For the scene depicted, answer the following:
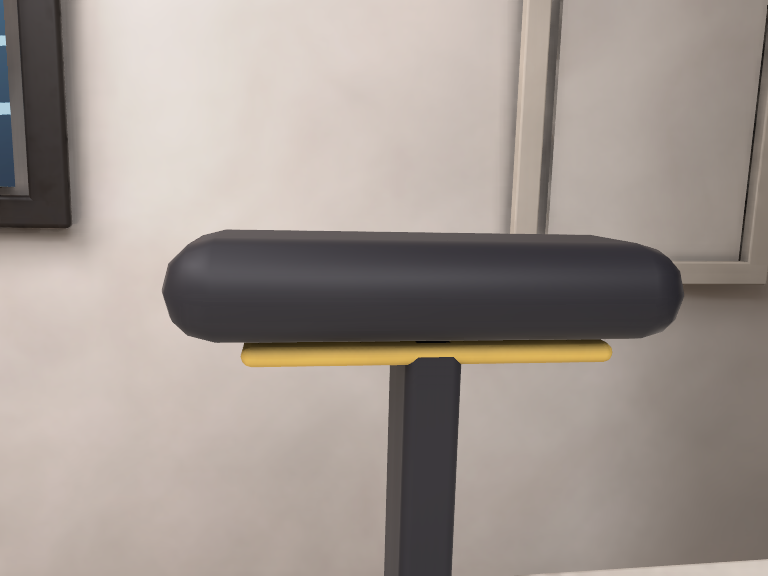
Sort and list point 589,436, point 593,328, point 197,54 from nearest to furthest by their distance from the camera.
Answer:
point 593,328 < point 197,54 < point 589,436

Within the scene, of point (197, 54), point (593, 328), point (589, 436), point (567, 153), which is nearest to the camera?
point (593, 328)

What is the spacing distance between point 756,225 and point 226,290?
1.336 meters

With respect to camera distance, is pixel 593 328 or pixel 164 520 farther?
pixel 164 520

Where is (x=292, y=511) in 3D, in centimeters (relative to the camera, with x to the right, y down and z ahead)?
(-19.9, 48.5, 139.5)

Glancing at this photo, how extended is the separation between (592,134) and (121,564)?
133.2 cm

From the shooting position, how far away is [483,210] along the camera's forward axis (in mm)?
1346

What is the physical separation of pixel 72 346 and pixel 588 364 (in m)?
1.089

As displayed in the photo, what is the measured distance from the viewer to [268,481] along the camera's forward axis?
4.514 feet

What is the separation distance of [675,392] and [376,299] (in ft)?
4.245

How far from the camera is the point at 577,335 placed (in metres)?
0.440

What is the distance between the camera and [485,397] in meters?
1.415

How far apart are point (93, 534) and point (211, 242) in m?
1.189

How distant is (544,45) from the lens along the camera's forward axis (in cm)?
124.8

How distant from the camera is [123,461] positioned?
1325 mm

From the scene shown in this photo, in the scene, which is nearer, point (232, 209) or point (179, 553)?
point (232, 209)

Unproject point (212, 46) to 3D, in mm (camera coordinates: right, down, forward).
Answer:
(-326, -459, 1220)

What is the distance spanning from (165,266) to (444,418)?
96.6cm

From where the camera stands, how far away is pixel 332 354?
0.425 m

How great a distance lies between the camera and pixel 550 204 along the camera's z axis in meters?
1.323

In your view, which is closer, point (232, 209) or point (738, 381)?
point (232, 209)

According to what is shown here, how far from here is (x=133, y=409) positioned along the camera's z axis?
131.0 centimetres

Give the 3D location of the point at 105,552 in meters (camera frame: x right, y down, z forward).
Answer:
(-0.586, 0.556, 1.351)
